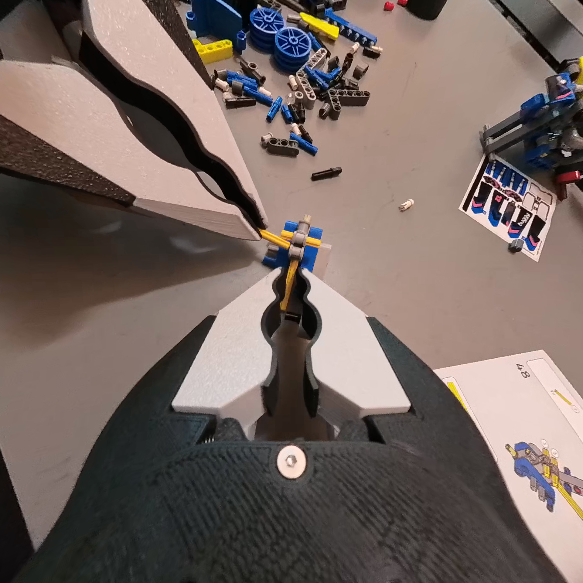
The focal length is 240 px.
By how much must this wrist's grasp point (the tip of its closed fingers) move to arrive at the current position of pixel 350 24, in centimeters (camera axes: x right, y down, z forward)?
(5.7, -24.1, 8.2)

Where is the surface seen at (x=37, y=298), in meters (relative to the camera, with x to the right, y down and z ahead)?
(-0.137, 0.004, 0.132)

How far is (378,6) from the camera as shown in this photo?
26.3 cm

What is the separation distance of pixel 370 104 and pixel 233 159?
7.05 inches

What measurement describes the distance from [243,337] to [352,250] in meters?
0.119

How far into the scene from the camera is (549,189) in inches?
9.11

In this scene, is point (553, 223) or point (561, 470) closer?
point (561, 470)

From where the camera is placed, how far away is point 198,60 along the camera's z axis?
0.324 ft

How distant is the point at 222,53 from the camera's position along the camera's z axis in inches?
7.81

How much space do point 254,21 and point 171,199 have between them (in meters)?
0.215

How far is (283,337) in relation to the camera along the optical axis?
0.492 ft

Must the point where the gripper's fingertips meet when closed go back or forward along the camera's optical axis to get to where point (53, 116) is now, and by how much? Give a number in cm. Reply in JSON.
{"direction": "back", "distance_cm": 7.9}

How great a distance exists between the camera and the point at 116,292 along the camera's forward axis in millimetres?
140

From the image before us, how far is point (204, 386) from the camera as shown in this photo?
69mm

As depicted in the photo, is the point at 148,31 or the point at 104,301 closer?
the point at 148,31

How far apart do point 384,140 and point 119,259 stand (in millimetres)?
224

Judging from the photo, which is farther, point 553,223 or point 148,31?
point 553,223

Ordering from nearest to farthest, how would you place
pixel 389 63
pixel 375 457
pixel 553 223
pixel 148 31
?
pixel 375 457, pixel 148 31, pixel 553 223, pixel 389 63

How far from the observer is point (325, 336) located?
8.5 cm

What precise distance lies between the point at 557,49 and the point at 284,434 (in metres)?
0.537

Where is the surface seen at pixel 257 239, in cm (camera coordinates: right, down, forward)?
(-1.9, -3.0, 13.9)

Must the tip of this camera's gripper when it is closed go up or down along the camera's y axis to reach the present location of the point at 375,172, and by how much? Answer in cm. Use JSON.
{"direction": "up", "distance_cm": 8.3}

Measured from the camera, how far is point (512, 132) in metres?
0.211

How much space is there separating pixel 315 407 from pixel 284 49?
26.5 cm

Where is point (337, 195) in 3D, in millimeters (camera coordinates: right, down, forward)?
(35, -74, 187)

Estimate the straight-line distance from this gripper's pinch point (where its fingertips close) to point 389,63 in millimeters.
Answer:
247

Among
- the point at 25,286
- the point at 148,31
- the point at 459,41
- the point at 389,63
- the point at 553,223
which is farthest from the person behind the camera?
the point at 459,41
